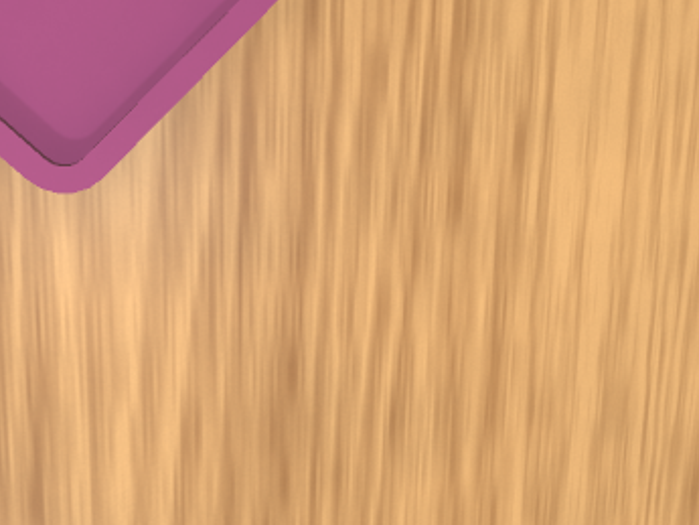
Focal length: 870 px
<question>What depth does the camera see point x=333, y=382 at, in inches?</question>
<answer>9.4</answer>
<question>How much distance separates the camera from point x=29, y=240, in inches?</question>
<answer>8.4</answer>
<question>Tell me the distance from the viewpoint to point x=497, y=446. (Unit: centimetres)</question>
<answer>25.4</answer>
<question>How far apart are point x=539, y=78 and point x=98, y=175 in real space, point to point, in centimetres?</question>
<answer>11.9</answer>
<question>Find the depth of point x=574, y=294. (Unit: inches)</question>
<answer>9.9</answer>
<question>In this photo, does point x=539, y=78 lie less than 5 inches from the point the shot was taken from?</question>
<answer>No.</answer>
